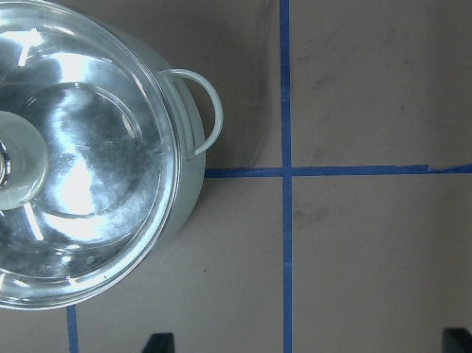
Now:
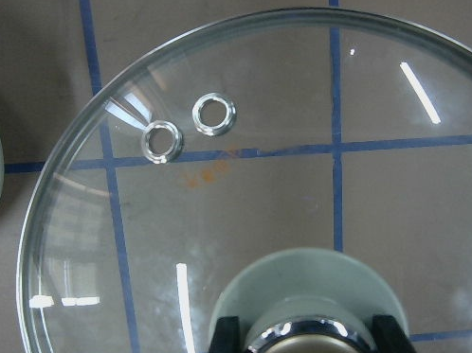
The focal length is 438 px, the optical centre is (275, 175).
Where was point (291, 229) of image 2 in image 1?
[457, 245]
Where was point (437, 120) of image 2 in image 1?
out of view
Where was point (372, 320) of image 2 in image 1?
moved
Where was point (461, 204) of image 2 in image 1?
out of view
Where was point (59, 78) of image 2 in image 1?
[253, 91]
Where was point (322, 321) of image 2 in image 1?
out of view
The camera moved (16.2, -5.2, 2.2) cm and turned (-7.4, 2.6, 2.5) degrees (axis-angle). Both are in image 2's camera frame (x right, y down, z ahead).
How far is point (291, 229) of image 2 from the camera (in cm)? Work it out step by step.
Same point in image 1: (457, 245)
Lens distortion: small
With the camera's turn undone = (457, 245) rotated by (7.4, -2.6, -2.5) degrees = (434, 180)
Shift in x = 434 - 291 = 143 px
Pixels from centre = 434 - 275 = 159 px
Depth = (focal length * move right - pixels from centre * move ahead) / shift = (438 * 16.2 - 159 * 2.2) / 143 = (7095.6 - 349.8) / 143 = 6745.8 / 143 = 47.2 cm
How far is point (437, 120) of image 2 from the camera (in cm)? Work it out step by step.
Same point in image 1: out of view, so can't triangulate
Depth by eye ≈ 43.9 cm
